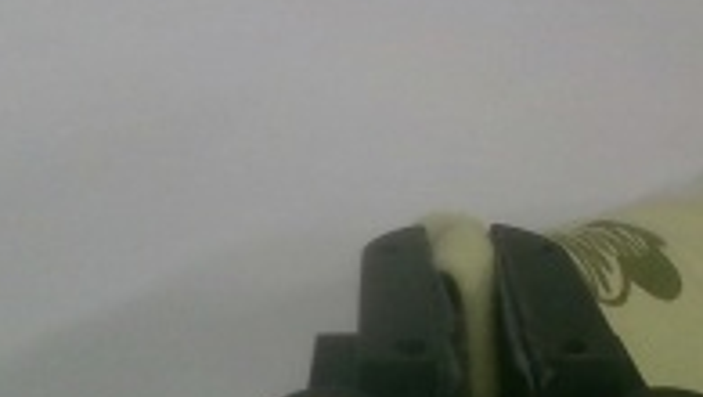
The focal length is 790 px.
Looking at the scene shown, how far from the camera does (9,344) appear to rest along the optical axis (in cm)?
15.0

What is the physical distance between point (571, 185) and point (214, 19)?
0.113 metres

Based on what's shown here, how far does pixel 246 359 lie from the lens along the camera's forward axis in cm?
15.9

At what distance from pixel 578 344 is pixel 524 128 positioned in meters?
0.159

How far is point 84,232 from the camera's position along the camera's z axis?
0.171 metres

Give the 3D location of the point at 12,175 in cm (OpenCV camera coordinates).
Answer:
(-7.5, -0.5, 17.8)

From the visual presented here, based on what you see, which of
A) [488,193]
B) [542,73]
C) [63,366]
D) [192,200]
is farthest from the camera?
[542,73]

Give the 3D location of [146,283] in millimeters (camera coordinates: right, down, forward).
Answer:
(-43, 18, 166)

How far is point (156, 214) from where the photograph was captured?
0.587 feet

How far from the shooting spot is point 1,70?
19.8cm

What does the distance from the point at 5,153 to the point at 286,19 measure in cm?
9.4

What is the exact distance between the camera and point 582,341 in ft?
0.259

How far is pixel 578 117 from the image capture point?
241 mm

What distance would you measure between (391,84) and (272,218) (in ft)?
0.214

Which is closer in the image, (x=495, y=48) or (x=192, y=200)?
(x=192, y=200)

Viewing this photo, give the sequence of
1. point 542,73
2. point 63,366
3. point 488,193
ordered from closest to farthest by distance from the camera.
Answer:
point 63,366 → point 488,193 → point 542,73

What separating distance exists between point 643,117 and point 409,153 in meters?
0.087

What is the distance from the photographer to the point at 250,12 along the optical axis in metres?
0.238

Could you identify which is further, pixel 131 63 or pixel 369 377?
pixel 131 63

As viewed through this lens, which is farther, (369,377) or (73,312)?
(73,312)

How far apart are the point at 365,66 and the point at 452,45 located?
0.034 meters

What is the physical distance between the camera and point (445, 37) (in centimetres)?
25.3

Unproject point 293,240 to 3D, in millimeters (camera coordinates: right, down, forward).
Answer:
(-13, 10, 183)
